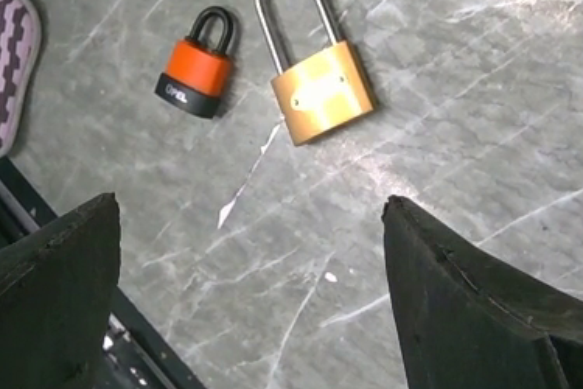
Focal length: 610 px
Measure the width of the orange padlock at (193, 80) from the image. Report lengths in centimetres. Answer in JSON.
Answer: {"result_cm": 4.1}
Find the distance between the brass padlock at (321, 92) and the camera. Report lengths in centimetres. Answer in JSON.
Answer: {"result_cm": 36.3}
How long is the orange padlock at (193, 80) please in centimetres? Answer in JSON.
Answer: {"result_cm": 7.3}
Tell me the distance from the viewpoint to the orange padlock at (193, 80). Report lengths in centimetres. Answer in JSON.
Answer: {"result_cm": 40.7}
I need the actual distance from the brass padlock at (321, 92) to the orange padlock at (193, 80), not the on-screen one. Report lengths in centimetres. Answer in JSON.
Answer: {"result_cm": 9.3}
